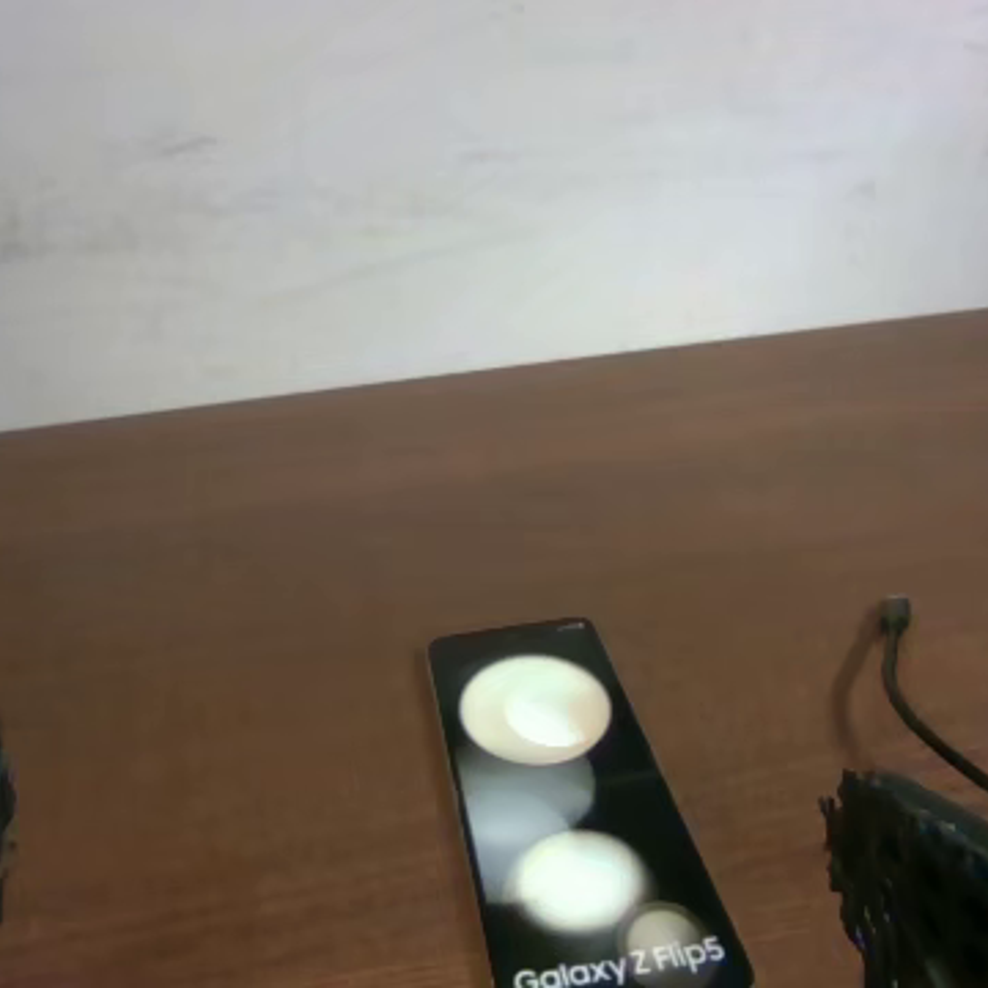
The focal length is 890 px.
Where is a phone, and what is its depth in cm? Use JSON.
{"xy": [605, 915], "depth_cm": 26.5}
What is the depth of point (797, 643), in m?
0.36
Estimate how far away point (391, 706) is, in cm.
35.1
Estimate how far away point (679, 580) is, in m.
0.41
